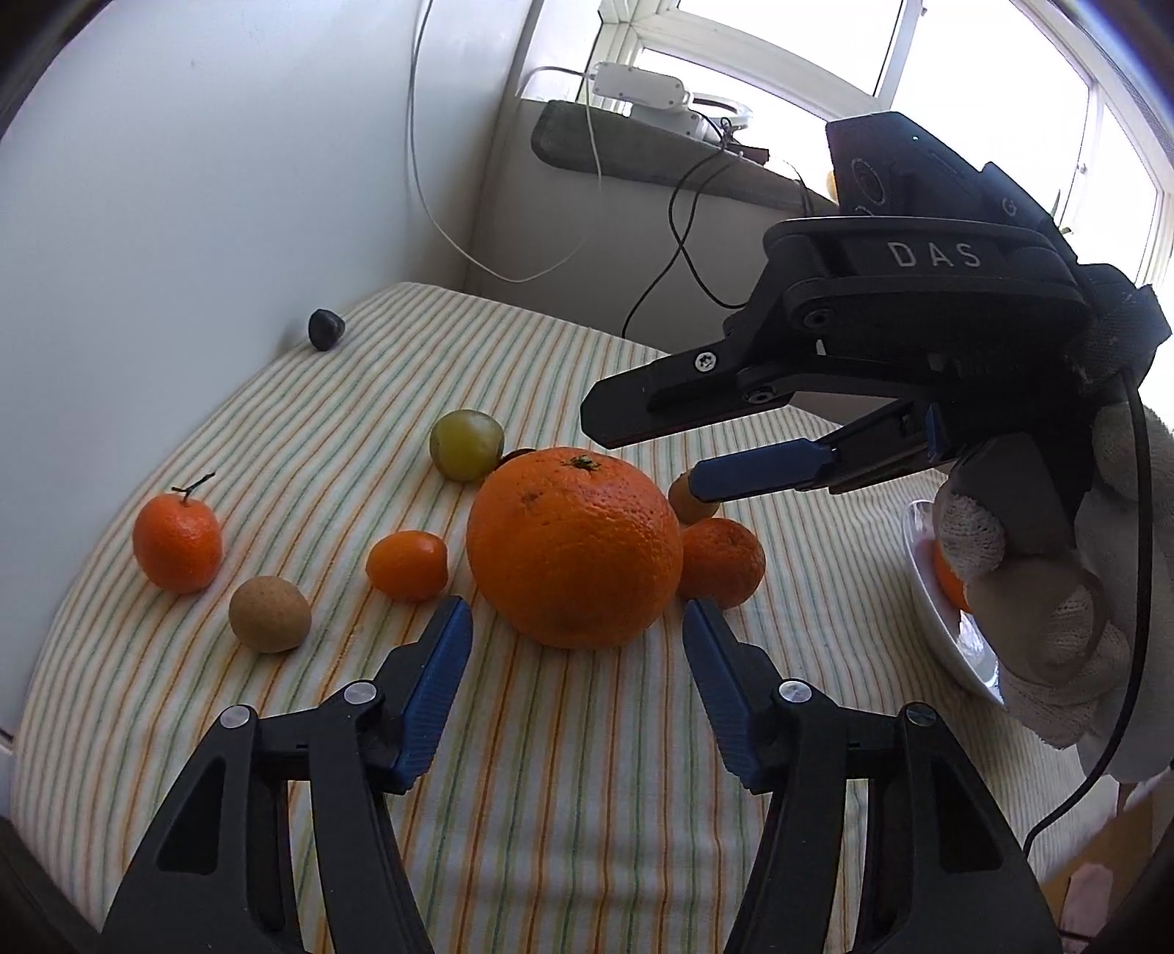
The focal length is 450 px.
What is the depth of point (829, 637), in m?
0.186
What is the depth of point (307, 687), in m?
0.114
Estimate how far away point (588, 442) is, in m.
0.244
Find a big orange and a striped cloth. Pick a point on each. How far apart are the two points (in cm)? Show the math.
Big orange: pixel (574, 547), depth ≈ 12.3 cm
Striped cloth: pixel (367, 381), depth ≈ 23.2 cm
Offset in the image plane ≈ 14.1 cm
Depth offset = 23.2 − 12.3 = 10.9 cm
Straight-line distance = √(offset in the image plane² + depth offset²) = √(14.1² + 10.9²) = 17.8 cm
